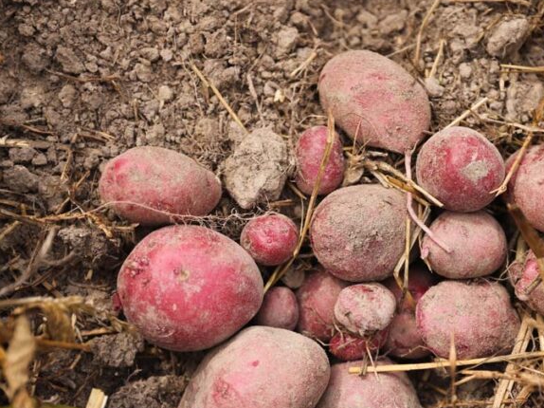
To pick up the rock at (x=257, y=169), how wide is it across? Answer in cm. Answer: 3.3
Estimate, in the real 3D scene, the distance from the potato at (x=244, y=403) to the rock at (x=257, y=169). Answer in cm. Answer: 12.5
